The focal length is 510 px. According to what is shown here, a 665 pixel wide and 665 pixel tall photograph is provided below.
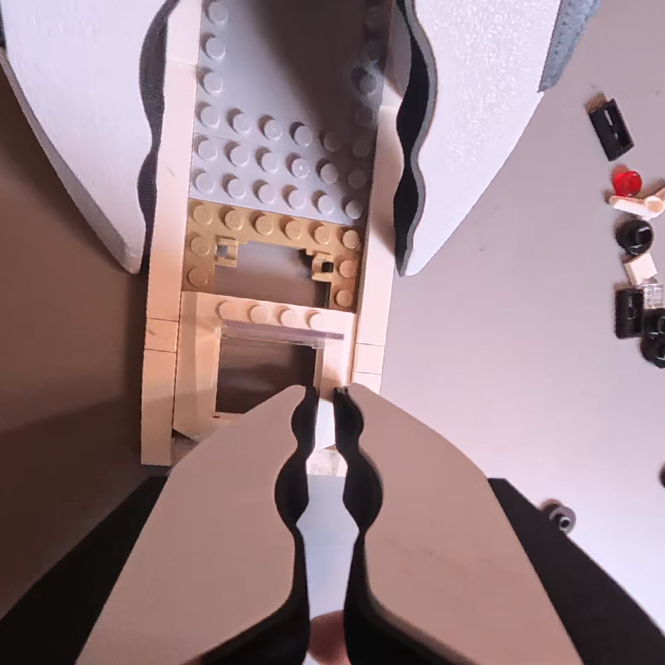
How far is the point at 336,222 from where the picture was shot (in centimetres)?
15.2

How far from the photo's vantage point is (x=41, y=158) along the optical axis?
0.14m

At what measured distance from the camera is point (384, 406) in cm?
11.5

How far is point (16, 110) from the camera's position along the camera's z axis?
14.1 centimetres

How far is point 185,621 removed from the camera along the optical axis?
0.206 ft

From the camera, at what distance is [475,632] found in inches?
2.42

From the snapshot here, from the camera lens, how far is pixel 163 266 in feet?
0.45

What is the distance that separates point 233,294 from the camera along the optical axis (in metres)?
0.15

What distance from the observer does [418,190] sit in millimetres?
125
